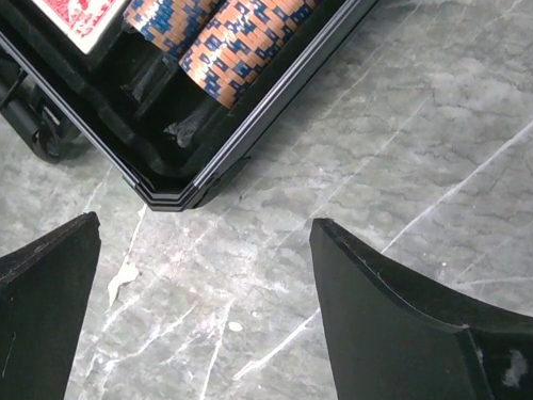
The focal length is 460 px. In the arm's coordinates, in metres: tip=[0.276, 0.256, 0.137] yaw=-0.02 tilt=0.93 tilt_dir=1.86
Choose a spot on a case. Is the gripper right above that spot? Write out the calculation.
Case: pixel (116, 95)
Going straight down, the gripper lands at: (296, 200)
Error right in the image ≈ -0.100 m
Error up in the image ≈ 0.062 m
Image right, in the arm's axes = (cos(yaw), sin(yaw)) = (cos(-0.02), sin(-0.02)) = (1.000, -0.020)
Image up, in the arm's axes = (-sin(yaw), cos(yaw)) = (0.020, 1.000)
Move = error right · image right + error up · image up = -0.100 · (1.000, -0.020) + 0.062 · (0.020, 1.000) = (-0.099, 0.064) m
Goal = tip + move = (0.276, 0.256) + (-0.099, 0.064) = (0.177, 0.320) m
Distance to move = √((-0.099)² + 0.064²) = 0.118 m
Lined up (within 0.02 m)? 0.118 ≥ 0.02, so no
